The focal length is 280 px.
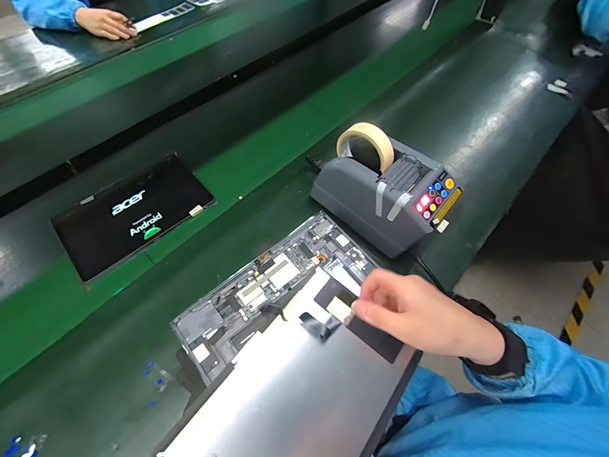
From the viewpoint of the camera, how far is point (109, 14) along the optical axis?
0.817 metres

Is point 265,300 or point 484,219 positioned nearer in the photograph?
point 265,300

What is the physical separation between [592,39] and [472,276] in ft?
2.904

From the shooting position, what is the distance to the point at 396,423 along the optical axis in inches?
16.95

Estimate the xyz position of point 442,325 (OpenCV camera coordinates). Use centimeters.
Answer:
(13.7, 9.6, 27.5)

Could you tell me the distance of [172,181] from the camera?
0.555m

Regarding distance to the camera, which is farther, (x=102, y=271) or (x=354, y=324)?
(x=102, y=271)

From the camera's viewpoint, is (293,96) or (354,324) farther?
(293,96)

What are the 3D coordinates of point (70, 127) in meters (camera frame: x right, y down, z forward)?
(-0.855, -0.369, 1.010)

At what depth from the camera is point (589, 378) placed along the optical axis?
288 mm

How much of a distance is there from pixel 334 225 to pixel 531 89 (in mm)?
747

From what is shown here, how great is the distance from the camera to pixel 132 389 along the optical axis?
1.274 ft

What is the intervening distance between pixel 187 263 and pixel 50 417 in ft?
0.845

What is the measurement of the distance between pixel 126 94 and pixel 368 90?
0.967 m

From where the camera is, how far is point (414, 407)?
0.456 metres

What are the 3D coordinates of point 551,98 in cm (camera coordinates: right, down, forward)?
(64.0, -33.5, 71.5)

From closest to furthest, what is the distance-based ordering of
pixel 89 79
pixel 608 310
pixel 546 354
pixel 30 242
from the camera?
pixel 546 354
pixel 30 242
pixel 89 79
pixel 608 310

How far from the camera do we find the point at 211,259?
471 millimetres

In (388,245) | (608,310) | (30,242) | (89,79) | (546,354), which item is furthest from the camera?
(608,310)

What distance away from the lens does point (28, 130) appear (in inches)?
36.64

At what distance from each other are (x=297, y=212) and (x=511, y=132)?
57.5 cm

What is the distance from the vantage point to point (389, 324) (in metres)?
0.289

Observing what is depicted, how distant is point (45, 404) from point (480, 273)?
4.619ft
